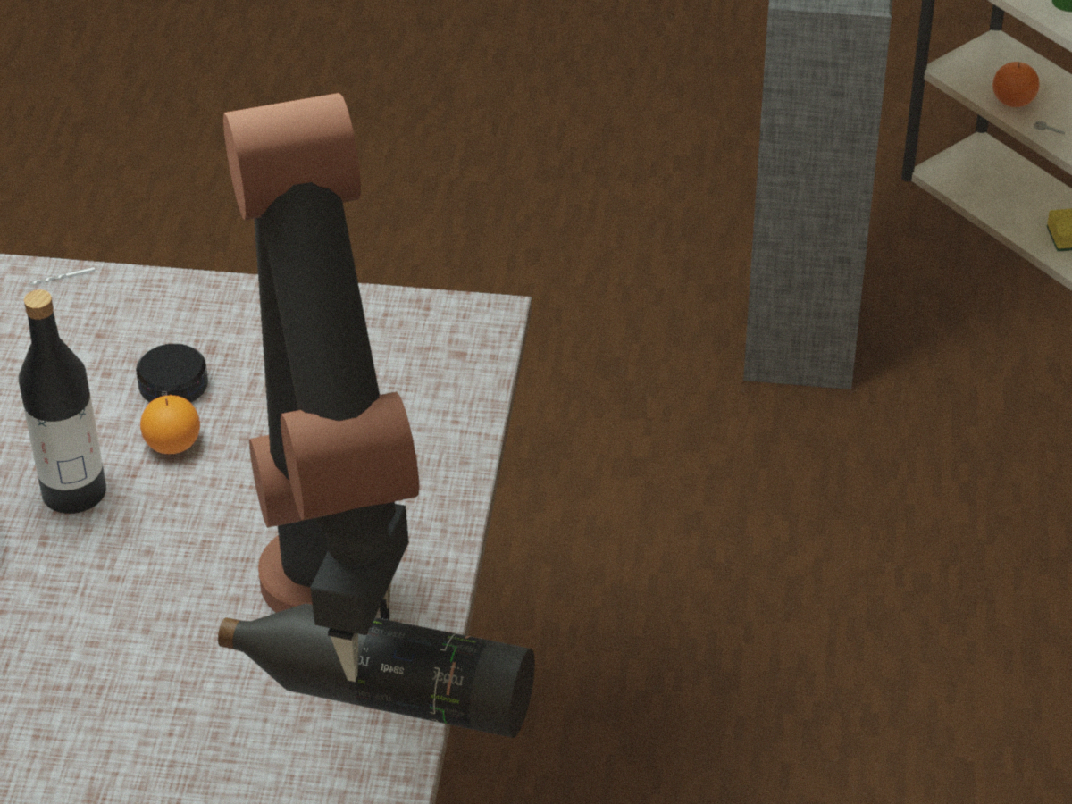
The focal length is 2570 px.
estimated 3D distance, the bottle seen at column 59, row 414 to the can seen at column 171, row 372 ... 0.25m
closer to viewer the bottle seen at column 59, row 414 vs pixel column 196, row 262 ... the bottle seen at column 59, row 414
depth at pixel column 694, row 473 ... 4.10m
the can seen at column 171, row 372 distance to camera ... 3.11m
